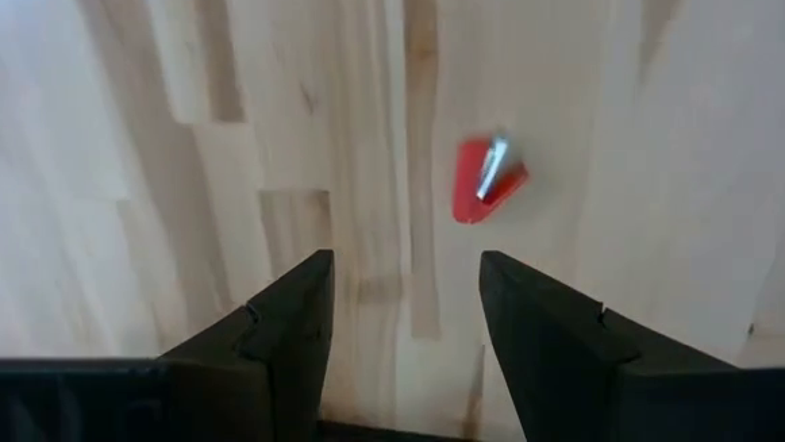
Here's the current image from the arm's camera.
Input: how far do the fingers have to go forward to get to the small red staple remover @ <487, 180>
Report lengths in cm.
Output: 12.2 cm.
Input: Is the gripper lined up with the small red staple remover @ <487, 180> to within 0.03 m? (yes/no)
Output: No.
